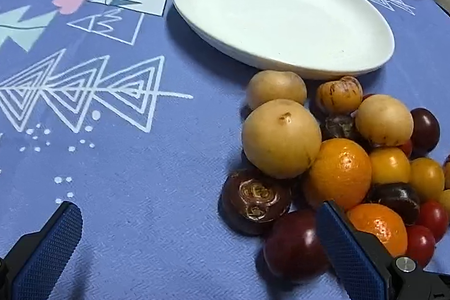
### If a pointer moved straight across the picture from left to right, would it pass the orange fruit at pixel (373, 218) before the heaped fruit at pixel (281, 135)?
no

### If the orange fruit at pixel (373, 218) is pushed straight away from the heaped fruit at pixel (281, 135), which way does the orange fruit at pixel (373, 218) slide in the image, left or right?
right

